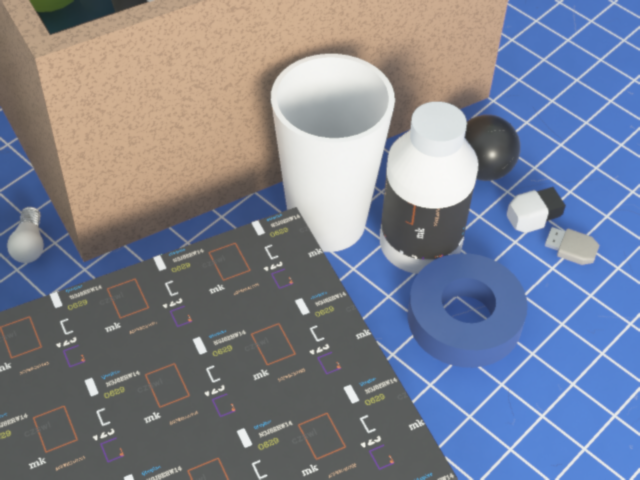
How far does the camera sit from the ball at (493, 145)?

The picture puts the ball at (493, 145) at a depth of 71.4 centimetres.

Depth comparison between the plug at (573, 245) and the spot at pixel (13, 445): which is farther?

Depth comparison of the plug at (573, 245) and the spot at pixel (13, 445): the farther is the plug at (573, 245).

For this image, determine the depth of the cup at (331, 165).

In camera coordinates, the cup at (331, 165) has a depth of 63.1 centimetres.

For this image, determine the depth of the spot at pixel (291, 4).

The camera depth at the spot at pixel (291, 4) is 62.8 centimetres.

Where along the depth axis is the spot at pixel (93, 146), counting from the camera?

From where the picture was taken, the spot at pixel (93, 146) is about 63.0 centimetres away.

How much distance lies between the ball at (493, 145) and the cup at (331, 165), point to point?

The direct distance between the ball at (493, 145) and the cup at (331, 165) works out to 13.3 centimetres.

